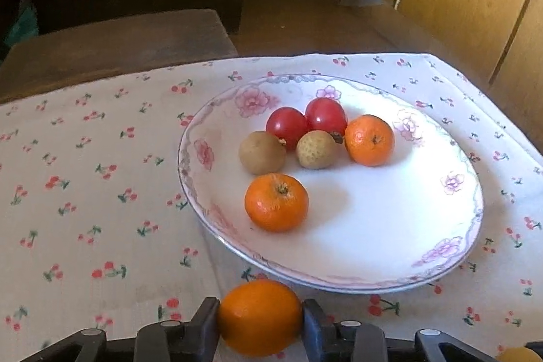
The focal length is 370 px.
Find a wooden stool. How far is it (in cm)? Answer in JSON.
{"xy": [43, 63], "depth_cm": 32.3}
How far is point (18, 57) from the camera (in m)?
0.335
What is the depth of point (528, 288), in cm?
19.6
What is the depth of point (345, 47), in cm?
94.1
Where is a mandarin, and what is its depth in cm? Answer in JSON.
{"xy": [368, 136], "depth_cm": 22.2}
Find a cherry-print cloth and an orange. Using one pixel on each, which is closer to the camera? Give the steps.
Cherry-print cloth: at (45, 218), depth: about 20.2 cm
Orange: at (260, 317), depth: about 13.2 cm
Depths: 13.2 < 20.2
Closer to the camera: orange
